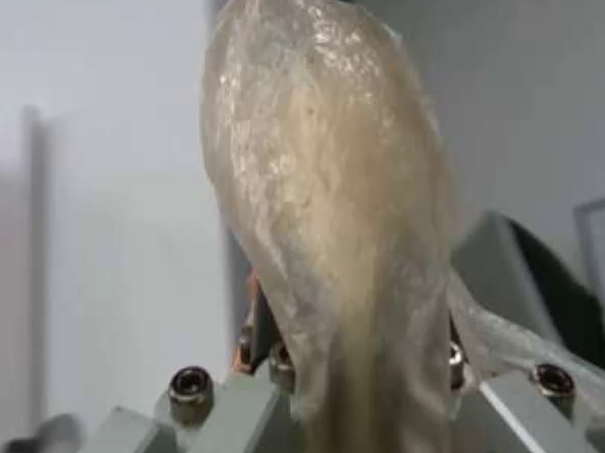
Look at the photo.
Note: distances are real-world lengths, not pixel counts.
As the crow flies, the spot at pixel (24,96) to the spot at pixel (10,153) is 0.15 m.
The spot at pixel (6,135) lies at roughly 1.26 m from the camera.
The spot at pixel (24,96) is at a depth of 1.32 m.
In this image, the depth of the spot at pixel (188,3) is roughly 1.10 m.
The spot at pixel (487,272) appears at a camera distance of 1.69 m.
The spot at pixel (10,153) sits 1.24 m from the camera.
